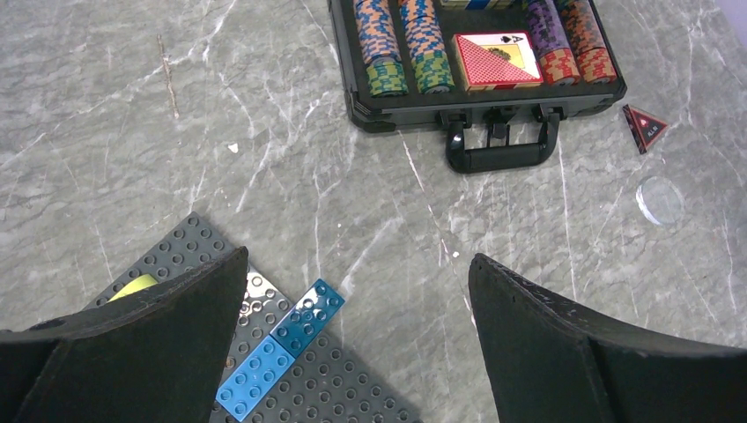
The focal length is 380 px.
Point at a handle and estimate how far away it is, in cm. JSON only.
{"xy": [489, 159], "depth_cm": 42.2}
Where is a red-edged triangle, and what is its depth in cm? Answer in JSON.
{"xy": [647, 125], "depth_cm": 50.1}
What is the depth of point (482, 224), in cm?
42.4
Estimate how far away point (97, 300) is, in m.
0.314
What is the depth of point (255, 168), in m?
0.393
